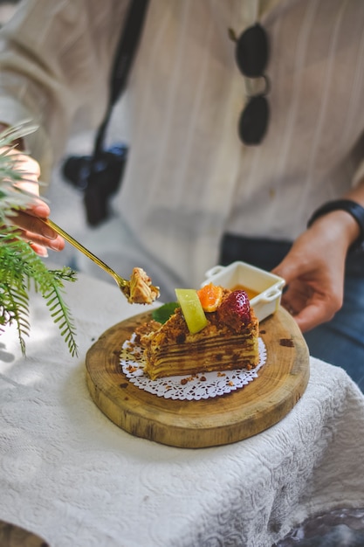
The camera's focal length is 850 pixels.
### Would the black camera at (97, 179) make it through a 0.04 m-wide passage?
no

### Determine whether the layered cake at (204, 343) is wider than 0.12 m.
no

### How far does the camera sit from the layered cake at (204, 343)?
0.736 m

### What is the direct line distance between the black camera at (97, 179) and the white ceramic dish at (250, 282)?
0.376 m

### How far apart, point to point, are the gold fork at (99, 262) and the layered cake at (204, 343)?
0.114 m

### What would a ruler say the sunglasses at (253, 69) is, lengthwise?
0.134 m

